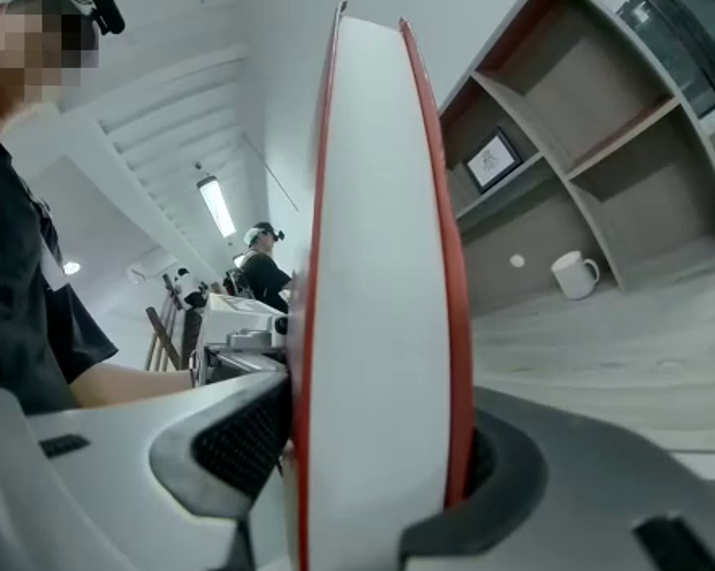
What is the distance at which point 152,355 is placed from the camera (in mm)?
3251

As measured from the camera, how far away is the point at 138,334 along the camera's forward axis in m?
3.21

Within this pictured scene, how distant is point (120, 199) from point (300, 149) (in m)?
1.60

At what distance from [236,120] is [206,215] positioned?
1456 millimetres

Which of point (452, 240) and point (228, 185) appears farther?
point (228, 185)

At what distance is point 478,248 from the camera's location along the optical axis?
79.4 centimetres

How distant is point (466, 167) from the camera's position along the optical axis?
63.2cm

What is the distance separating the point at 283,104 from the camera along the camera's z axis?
1199mm

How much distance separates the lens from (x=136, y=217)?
171.8 cm

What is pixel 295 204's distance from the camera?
2.04m

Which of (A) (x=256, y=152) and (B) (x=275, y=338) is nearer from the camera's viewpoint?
(B) (x=275, y=338)

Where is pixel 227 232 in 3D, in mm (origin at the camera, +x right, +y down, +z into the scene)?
(-1686, -666, 2855)

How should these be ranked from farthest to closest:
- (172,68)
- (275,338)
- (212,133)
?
1. (212,133)
2. (172,68)
3. (275,338)

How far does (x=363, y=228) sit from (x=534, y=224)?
72.8cm

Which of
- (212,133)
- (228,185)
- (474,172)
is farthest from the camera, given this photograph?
(228,185)

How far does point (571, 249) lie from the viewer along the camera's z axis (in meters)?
0.54

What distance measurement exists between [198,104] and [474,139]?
2096 millimetres

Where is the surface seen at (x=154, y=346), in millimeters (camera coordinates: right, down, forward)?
(-3408, 1141, 3381)

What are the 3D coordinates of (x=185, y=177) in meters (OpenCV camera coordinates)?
(-1.769, -1.077, 2.007)

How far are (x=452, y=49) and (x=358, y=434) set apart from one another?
2.577 feet

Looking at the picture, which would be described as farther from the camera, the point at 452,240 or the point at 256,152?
the point at 256,152

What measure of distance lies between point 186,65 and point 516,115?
1.82 m

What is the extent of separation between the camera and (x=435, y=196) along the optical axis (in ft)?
0.26
